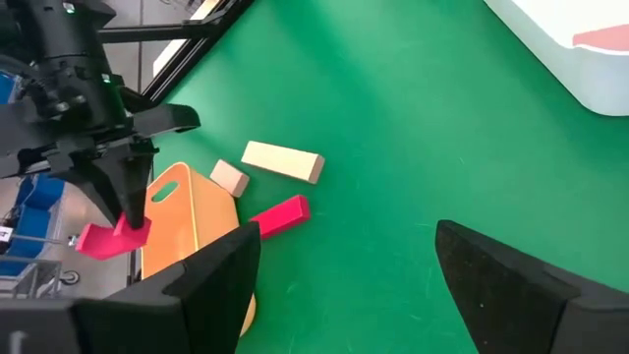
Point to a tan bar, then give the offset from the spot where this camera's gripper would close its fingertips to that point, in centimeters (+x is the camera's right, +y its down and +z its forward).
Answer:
(283, 160), offset (-4.7, -3.9, 24.5)

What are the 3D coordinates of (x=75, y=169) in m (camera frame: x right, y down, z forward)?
(-0.217, -0.009, 0.283)

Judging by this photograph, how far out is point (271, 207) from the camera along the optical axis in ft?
1.209

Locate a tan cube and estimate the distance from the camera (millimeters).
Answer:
(229, 177), 403 millimeters

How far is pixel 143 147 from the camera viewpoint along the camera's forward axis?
29.7 cm

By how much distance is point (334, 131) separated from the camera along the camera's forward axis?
34.7 cm

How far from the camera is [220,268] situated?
0.238 ft

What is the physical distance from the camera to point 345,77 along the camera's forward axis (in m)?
0.364

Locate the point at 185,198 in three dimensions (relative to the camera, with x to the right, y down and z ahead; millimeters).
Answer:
(-167, 24, 405)

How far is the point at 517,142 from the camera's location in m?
0.234

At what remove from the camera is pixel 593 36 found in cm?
20.1

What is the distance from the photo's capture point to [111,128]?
0.274 m

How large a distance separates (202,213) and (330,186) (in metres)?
0.134

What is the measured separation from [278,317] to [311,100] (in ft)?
0.802

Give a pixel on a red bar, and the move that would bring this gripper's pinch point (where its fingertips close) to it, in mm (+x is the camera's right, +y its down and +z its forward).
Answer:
(280,216), offset (-47, 21, 222)

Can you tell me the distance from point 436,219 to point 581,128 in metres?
0.114

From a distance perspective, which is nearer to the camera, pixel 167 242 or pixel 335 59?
pixel 335 59

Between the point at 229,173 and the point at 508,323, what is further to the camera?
the point at 229,173

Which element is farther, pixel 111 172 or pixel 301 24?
pixel 301 24

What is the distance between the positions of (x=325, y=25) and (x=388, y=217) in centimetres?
27.9
